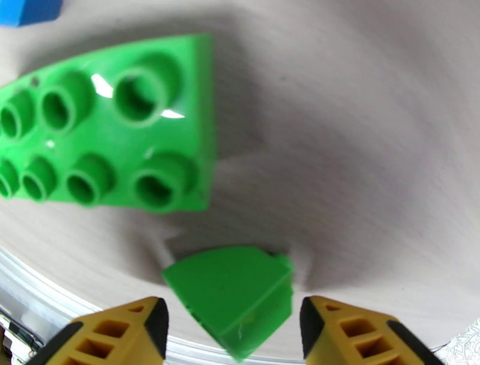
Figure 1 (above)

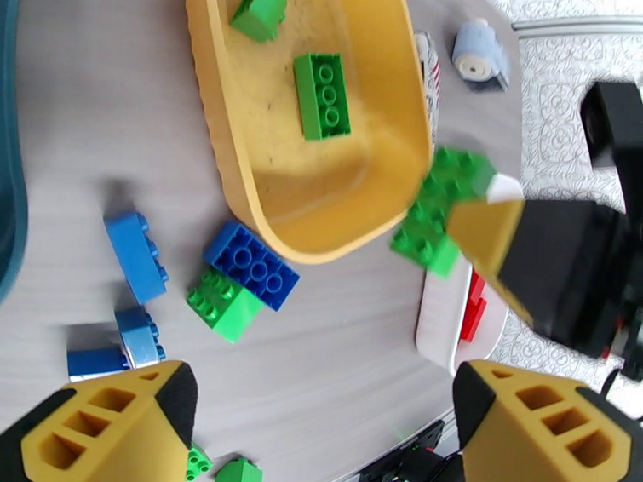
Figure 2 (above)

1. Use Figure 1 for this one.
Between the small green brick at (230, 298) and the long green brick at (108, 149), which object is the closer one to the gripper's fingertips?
the small green brick
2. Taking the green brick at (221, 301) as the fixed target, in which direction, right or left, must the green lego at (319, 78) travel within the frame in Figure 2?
left
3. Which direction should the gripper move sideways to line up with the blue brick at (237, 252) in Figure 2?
left
